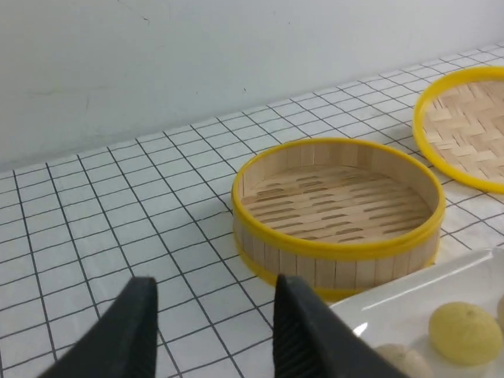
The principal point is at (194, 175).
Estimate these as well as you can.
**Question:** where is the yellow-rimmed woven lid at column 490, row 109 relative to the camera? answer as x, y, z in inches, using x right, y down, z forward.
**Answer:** 16.4, -3.7, 29.5

